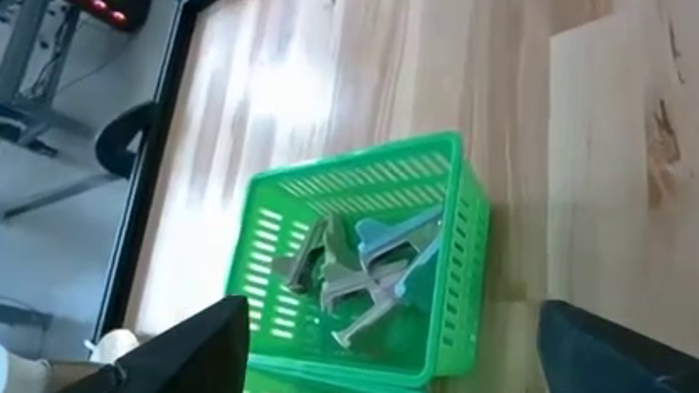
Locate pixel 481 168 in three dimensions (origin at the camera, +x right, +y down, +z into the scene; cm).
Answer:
(7.2, -1.5, 30.1)

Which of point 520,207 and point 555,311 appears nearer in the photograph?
point 555,311

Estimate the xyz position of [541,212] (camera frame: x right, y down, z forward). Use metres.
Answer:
(0.094, 0.008, 0.267)

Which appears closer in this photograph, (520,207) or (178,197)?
(520,207)

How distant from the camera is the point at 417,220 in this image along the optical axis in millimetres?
284

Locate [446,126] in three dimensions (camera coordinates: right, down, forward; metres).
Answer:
(0.058, -0.041, 0.329)

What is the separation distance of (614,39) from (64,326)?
2550 millimetres

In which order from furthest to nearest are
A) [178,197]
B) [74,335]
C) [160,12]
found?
[160,12] > [74,335] > [178,197]

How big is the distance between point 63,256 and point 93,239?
34.2 centimetres

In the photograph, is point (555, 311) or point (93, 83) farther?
point (93, 83)

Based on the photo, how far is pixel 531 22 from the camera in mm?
314

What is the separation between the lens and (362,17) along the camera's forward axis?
0.427 metres

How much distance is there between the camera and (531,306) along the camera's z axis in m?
0.252

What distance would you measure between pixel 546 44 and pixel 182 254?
34.5 centimetres

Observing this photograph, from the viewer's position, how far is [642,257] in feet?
0.747

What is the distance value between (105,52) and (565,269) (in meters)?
3.275

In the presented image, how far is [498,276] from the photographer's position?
0.269m

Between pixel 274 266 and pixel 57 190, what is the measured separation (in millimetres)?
3070

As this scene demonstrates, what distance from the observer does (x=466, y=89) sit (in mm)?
329

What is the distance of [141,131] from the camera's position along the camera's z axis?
58.7 centimetres

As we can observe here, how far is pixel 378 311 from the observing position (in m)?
0.280

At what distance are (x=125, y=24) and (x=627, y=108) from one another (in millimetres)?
2982

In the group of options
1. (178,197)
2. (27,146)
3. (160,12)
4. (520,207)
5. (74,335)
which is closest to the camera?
(520,207)
